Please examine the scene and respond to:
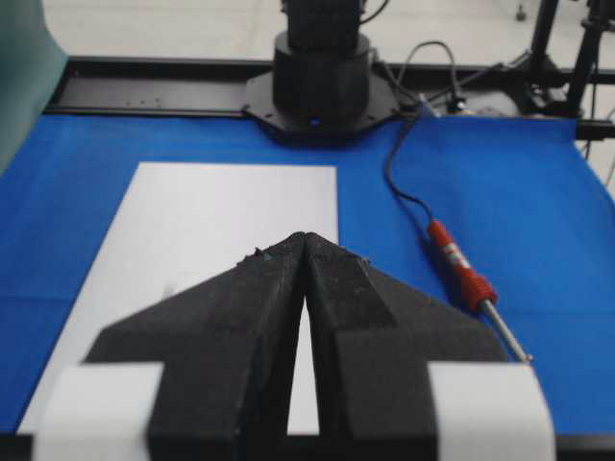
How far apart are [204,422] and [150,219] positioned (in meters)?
0.480

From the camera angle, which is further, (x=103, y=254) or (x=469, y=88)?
(x=469, y=88)

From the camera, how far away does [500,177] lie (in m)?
0.586

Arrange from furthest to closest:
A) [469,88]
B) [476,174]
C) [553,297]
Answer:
[469,88] → [476,174] → [553,297]

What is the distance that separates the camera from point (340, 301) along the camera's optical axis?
9.7 centimetres

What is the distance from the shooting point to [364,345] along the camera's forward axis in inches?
2.96

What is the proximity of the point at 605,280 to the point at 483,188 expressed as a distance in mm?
142

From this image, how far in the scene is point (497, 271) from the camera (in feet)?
1.577

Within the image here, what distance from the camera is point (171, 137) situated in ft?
2.093

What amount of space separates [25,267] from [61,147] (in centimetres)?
18.4

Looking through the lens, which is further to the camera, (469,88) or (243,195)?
(469,88)

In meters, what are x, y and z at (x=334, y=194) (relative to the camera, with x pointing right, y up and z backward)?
(0.035, 0.029, -0.556)

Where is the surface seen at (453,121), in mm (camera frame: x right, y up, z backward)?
(168, 113, -655)

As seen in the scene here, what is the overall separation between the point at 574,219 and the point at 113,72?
538 millimetres

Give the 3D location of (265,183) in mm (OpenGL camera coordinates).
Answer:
(-29, 40, -571)

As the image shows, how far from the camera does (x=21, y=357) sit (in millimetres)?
412

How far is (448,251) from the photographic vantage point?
1.546 feet

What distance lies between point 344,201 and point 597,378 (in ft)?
0.816

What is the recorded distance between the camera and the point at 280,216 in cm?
53.0

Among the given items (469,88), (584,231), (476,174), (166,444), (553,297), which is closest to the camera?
(166,444)

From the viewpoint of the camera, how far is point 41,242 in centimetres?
50.7

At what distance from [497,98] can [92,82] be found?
1.548 ft

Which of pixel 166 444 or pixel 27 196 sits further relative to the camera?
pixel 27 196
